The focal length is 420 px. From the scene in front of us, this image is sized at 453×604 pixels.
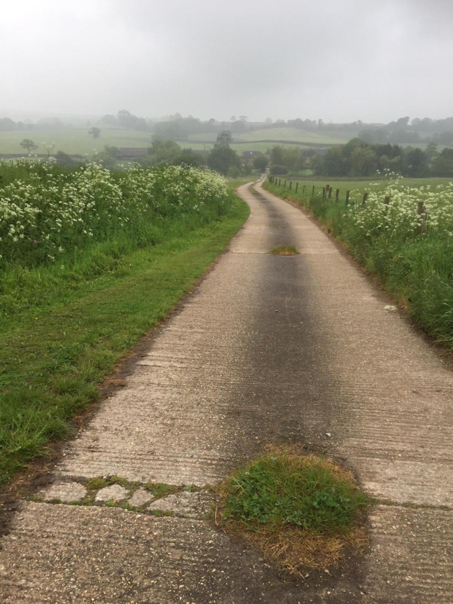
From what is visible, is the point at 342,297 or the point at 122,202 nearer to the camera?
the point at 342,297

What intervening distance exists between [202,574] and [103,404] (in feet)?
6.68

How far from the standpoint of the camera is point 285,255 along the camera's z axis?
1164cm

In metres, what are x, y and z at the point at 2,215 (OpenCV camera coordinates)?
(-4.33, -1.68, 8.05)

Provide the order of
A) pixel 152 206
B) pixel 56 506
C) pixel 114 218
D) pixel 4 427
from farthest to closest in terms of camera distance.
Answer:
1. pixel 152 206
2. pixel 114 218
3. pixel 4 427
4. pixel 56 506

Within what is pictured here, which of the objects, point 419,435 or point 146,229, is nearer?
point 419,435

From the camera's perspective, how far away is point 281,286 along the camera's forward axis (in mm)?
8398

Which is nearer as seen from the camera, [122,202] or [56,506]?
[56,506]

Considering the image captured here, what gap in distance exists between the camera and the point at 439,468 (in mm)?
3115

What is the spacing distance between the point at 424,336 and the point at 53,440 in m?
4.93

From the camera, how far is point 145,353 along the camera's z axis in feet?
16.7

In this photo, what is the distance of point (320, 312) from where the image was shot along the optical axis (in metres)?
6.87

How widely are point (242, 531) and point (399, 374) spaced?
287 cm

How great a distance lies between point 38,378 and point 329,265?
8019 mm

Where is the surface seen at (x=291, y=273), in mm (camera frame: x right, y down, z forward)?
(1487, -648, 9539)

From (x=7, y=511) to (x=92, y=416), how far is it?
115cm

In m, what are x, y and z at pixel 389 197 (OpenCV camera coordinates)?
(4.65, -2.98, 11.89)

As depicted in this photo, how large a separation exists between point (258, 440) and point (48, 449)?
1657 millimetres

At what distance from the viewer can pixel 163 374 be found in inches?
178

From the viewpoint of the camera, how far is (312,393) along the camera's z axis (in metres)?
4.19

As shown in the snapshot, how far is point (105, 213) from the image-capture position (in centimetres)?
1084

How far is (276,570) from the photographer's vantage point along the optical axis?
2.29 meters

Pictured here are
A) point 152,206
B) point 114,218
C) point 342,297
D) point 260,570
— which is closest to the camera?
point 260,570
